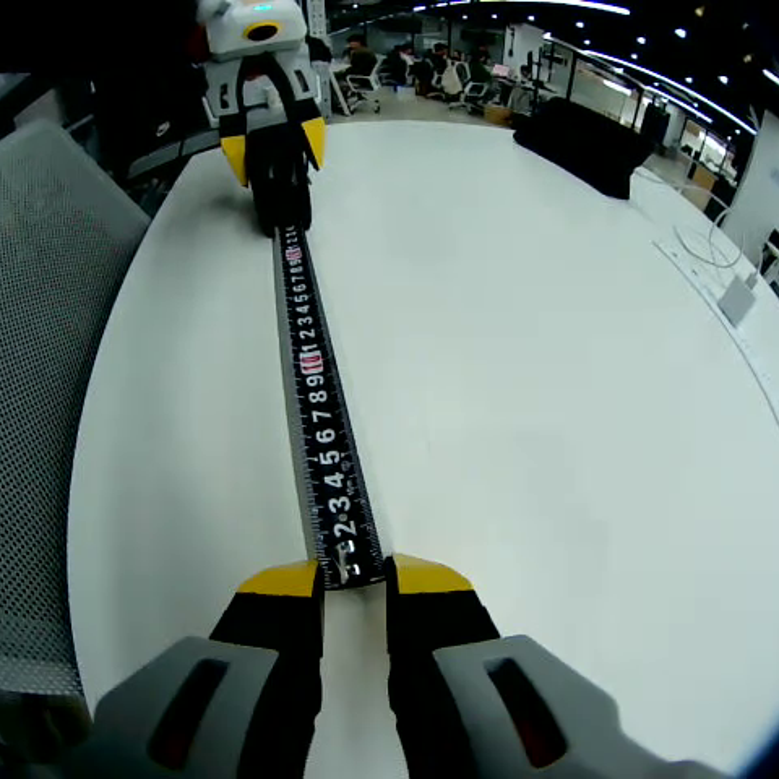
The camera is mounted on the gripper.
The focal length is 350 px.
(1) Jaw opening for the tape measure at (328, 474)?
Solution: 0.026m
